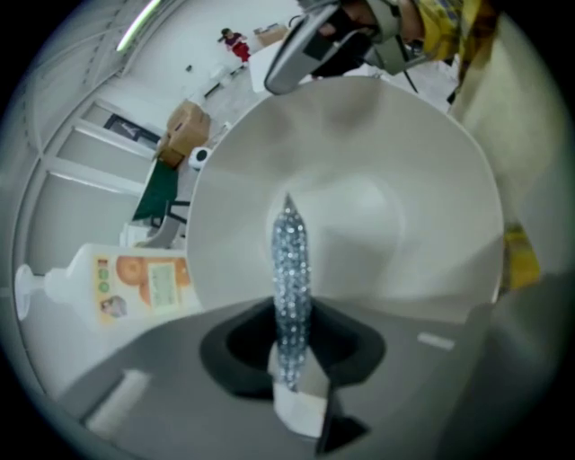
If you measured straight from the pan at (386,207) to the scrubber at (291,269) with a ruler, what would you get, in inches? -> roughly 5.4 in
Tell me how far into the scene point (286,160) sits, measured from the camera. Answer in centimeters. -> roughly 18.6 cm
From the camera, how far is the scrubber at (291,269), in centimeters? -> roughly 7.8 cm
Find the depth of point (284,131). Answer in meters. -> roughly 0.159 m
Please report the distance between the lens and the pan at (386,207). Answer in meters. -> roughly 0.136 m
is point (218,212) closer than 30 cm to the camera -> yep
